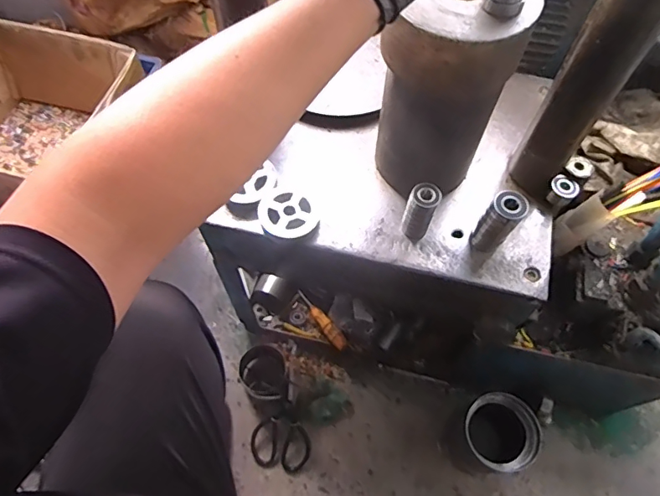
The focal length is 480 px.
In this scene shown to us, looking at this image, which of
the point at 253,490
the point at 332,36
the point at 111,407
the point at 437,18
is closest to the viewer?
the point at 332,36

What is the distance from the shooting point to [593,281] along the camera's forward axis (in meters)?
0.696

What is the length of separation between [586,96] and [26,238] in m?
0.548

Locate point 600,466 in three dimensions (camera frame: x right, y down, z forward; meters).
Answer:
(0.523, 0.422, 0.927)

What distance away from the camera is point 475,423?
941mm

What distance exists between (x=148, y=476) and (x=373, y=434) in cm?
54.2

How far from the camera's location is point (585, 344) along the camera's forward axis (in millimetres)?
757

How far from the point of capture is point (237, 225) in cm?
64.0

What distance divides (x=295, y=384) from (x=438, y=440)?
1.031 ft

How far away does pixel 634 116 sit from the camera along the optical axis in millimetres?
881

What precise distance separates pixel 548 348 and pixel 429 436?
0.327m

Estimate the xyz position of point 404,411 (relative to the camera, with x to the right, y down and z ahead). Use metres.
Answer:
(0.150, 0.331, 0.969)

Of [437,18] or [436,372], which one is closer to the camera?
[437,18]

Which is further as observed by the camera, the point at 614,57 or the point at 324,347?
the point at 324,347

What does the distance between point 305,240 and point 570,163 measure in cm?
37.1

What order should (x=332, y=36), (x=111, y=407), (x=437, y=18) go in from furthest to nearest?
1. (x=111, y=407)
2. (x=437, y=18)
3. (x=332, y=36)

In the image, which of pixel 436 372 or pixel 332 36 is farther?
pixel 436 372

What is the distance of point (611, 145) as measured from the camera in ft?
2.530

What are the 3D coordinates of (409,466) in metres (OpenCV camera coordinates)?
(0.154, 0.420, 0.924)

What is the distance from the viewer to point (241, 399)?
0.965m

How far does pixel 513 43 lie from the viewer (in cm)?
44.3

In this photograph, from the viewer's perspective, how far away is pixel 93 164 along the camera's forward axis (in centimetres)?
26.9

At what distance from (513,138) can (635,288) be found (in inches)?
10.60
